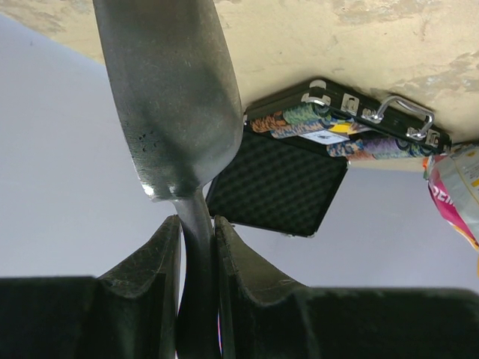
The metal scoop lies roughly 8.4 cm from the fingertips.
